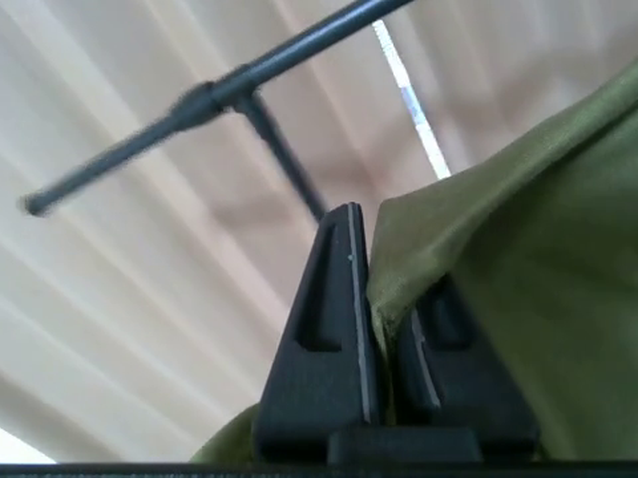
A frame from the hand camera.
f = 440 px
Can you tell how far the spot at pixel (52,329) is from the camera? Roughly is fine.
104 cm
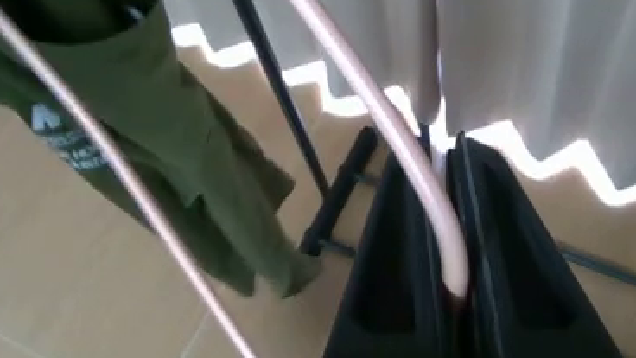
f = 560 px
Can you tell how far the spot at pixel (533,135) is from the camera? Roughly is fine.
108 cm
